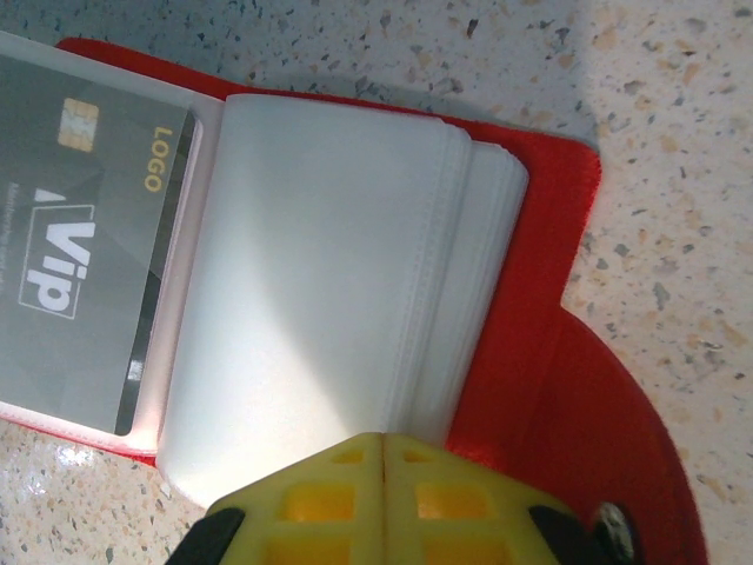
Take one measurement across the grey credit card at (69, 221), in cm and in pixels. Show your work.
Physical size ≈ 8.1 cm
Edge pixels: (31, 409), (98, 85)
Size in the image = √((98 - 31)² + (409 - 85)²) = 331 px
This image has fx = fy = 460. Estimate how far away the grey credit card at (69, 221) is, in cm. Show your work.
Distance from the camera = focal length · physical size / size in the image = 460 · 8.1 / 331 = 11.3 cm
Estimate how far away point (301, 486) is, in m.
0.07
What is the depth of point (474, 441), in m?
0.09
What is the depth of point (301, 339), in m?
0.10
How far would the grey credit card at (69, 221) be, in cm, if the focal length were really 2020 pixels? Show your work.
Distance from the camera = focal length · physical size / size in the image = 2020 · 8.1 / 331 = 49.4 cm
